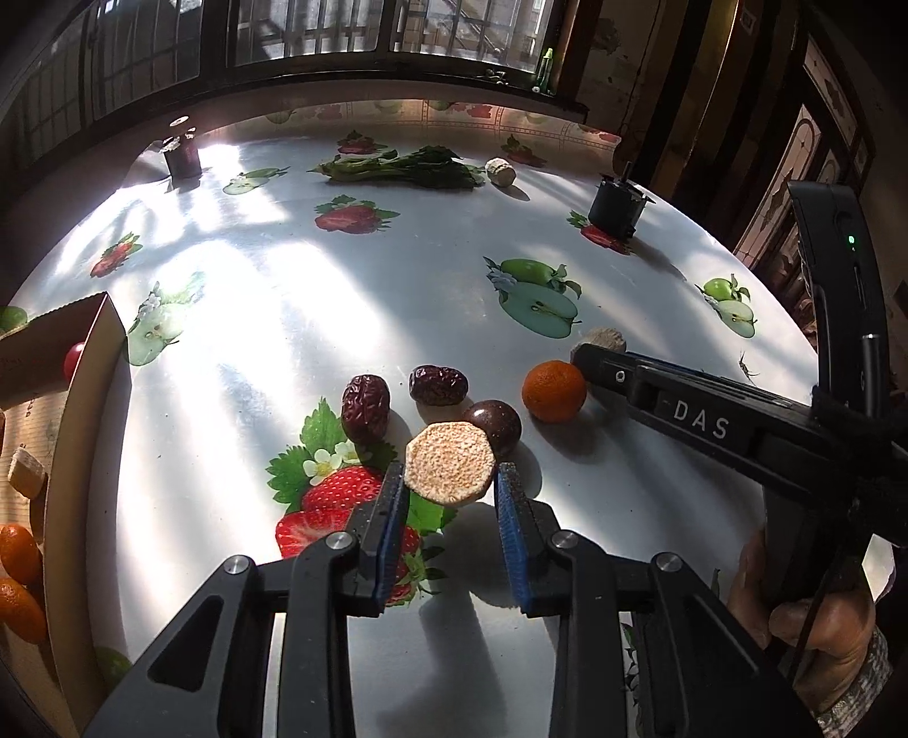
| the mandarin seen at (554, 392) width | 0.031 m |
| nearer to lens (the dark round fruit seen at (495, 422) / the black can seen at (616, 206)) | the dark round fruit |
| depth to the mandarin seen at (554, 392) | 0.157 m |
